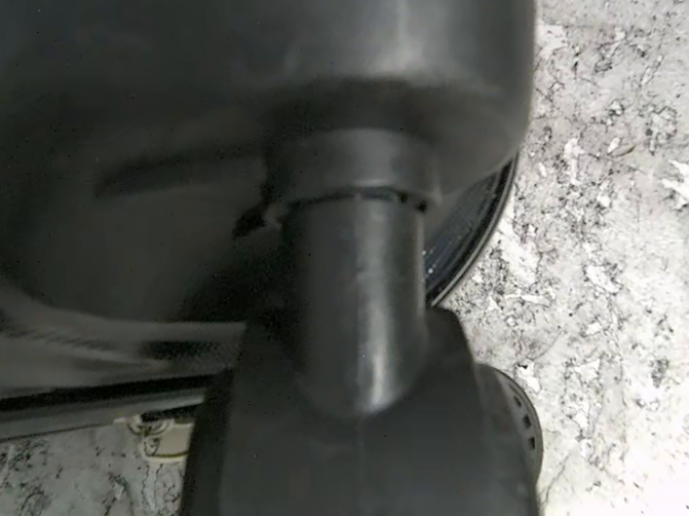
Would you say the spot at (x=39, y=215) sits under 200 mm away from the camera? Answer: Yes
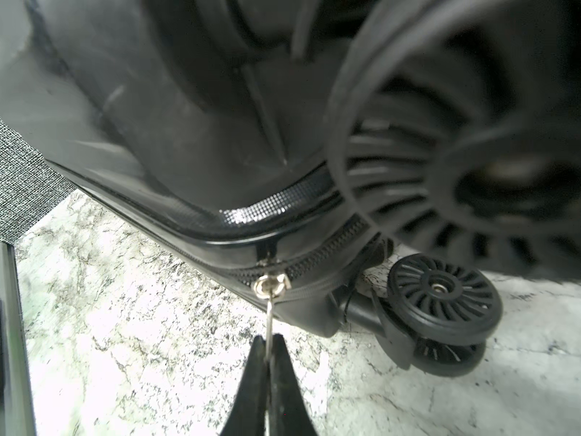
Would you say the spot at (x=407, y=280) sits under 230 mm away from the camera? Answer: Yes
